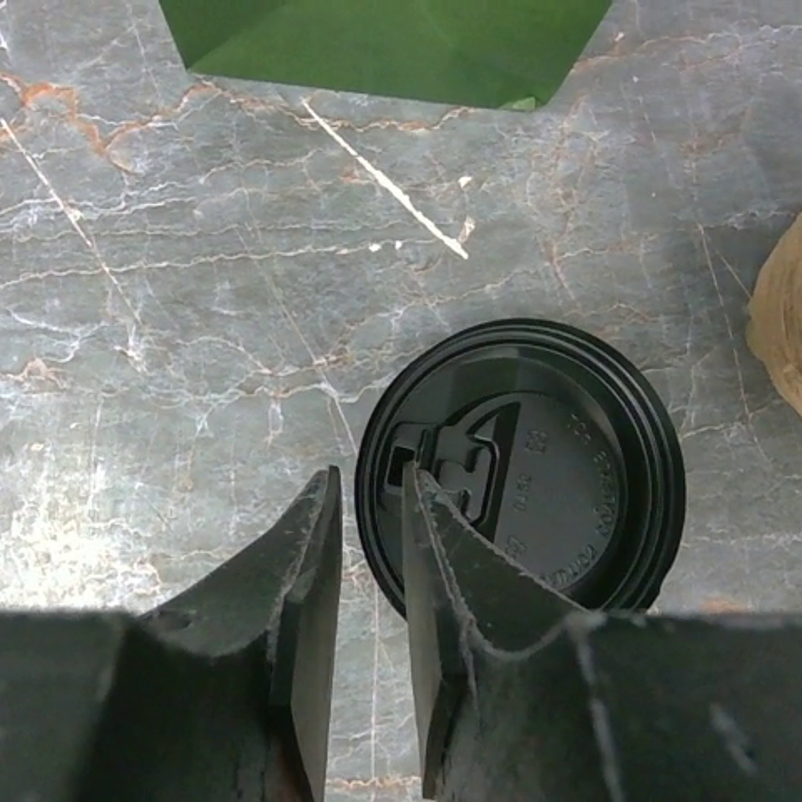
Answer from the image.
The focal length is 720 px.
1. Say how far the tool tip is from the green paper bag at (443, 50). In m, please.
Approximately 0.122 m.
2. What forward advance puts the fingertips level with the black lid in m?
Looks like 0.042 m.
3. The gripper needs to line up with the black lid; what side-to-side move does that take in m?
0.041 m to the right, roughly.
